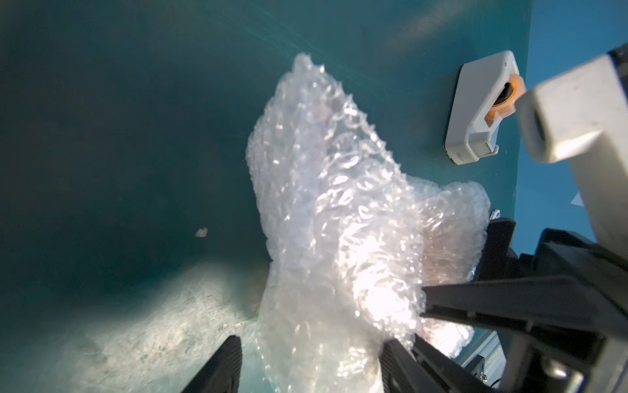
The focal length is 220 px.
What is the Euclidean distance from the gripper fingertips to the white tape dispenser @ (x=476, y=109) in metres? Digits only. 0.287
